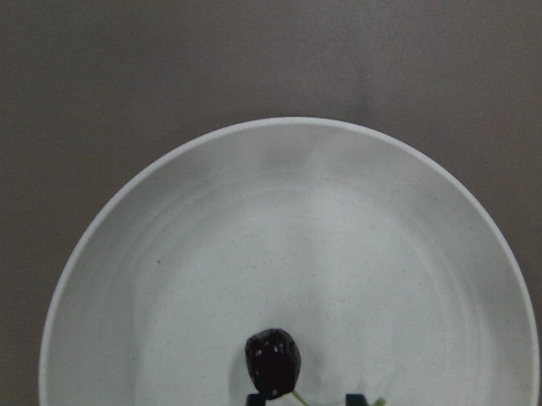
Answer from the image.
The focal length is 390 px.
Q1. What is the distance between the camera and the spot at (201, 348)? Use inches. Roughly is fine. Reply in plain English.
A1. The depth is 7 inches.

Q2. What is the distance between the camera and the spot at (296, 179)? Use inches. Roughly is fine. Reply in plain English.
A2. The depth is 7 inches.

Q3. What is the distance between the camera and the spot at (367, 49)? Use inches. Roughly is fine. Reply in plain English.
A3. The depth is 8 inches.

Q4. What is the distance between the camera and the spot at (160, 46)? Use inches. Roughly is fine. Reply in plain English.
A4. The depth is 7 inches.

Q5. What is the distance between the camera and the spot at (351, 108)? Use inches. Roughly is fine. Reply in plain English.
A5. The depth is 8 inches.

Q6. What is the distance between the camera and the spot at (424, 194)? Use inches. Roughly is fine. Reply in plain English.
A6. The depth is 7 inches.

